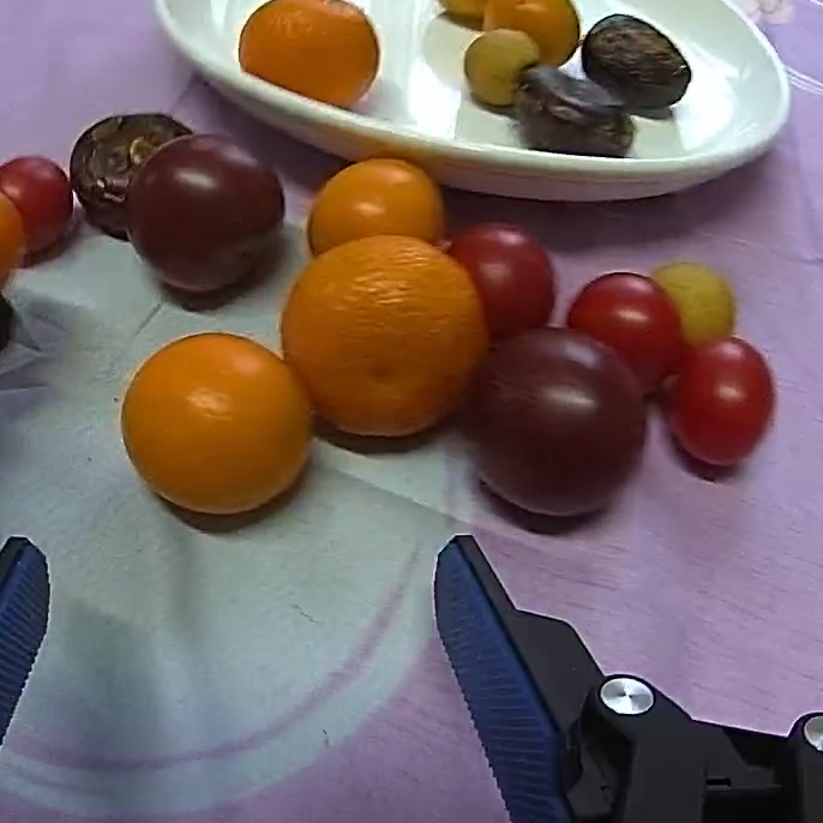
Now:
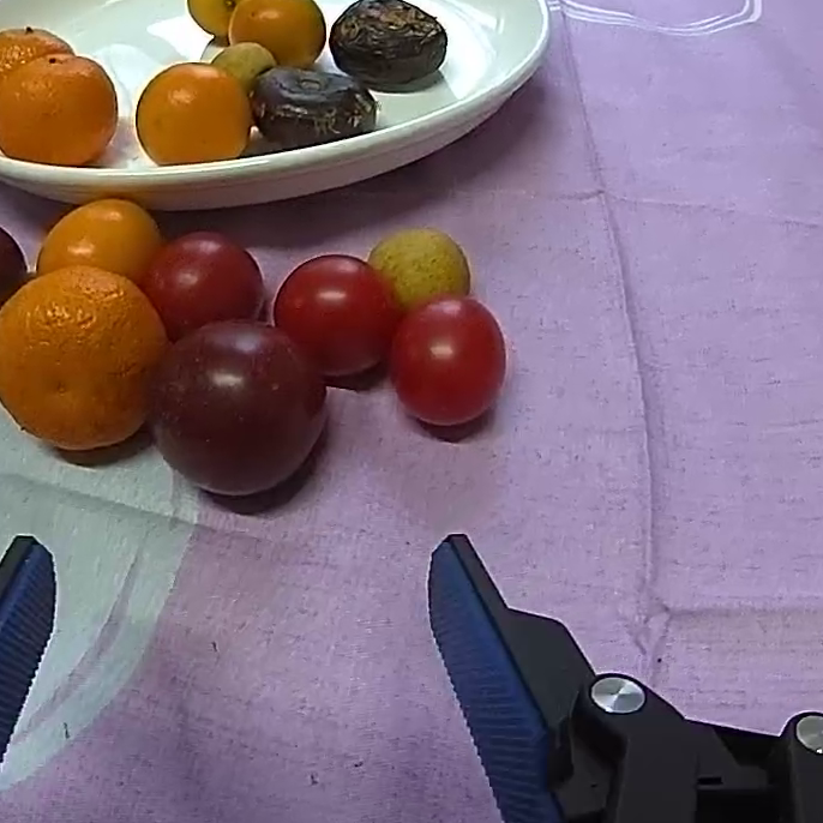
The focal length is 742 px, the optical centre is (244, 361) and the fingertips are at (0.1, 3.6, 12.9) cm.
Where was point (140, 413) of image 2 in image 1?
[437, 408]
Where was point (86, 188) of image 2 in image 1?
[363, 141]
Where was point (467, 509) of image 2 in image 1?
[723, 548]
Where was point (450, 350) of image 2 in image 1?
[737, 394]
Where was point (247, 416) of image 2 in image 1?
[586, 434]
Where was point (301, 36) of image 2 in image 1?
[562, 37]
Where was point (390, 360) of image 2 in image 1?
[670, 391]
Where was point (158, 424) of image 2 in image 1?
[463, 423]
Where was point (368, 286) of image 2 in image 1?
[664, 312]
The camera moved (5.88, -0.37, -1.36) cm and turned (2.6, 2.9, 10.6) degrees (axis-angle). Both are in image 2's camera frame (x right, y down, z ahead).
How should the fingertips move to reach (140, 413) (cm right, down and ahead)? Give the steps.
Match in image 1: (437, 408)
Lens distortion: small
Without the rotation = (437, 408) rotated by (-2.6, -2.9, -10.6) degrees = (406, 408)
Parallax in x = 406 − 140 = 266 px
Pixels from centre = 406 − 244 = 162 px
Depth = (focal length × move right − pixels from centre × move ahead) / parallax = (742 × 5.88 − 162 × (-1.36)) / 266 = (4362.96 − (-220.32)) / 266 = 4583.28 / 266 = 17.2 cm
Right of the camera = (x − centre x) × depth / focal length = (140 − 244) × 17.2 / 742 = -2.4 cm
Down from the camera = (y − centre y) × depth / focal length = (413 − 361) × 17.2 / 742 = 1.2 cm
Offset = (right, down, depth) − fingertips = (-2.4, 1.2, 17.2) − (0.1, 3.6, 12.9) = (-2.5, -2.4, 4.3) cm
Between the fingers? no
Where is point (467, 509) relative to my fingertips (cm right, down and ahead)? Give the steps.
Match in image 1: (723, 548)
Lens distortion: too large to triangulate
Depth ≈ 15.5 cm
Right of the camera ≈ 4.9 cm
Down from the camera ≈ 3.2 cm
Offset = (right, down, depth) − fingertips = (4.9, 3.2, 15.5) − (0.1, 3.6, 12.9) = (4.8, -0.4, 2.6) cm
Between the fingers? no
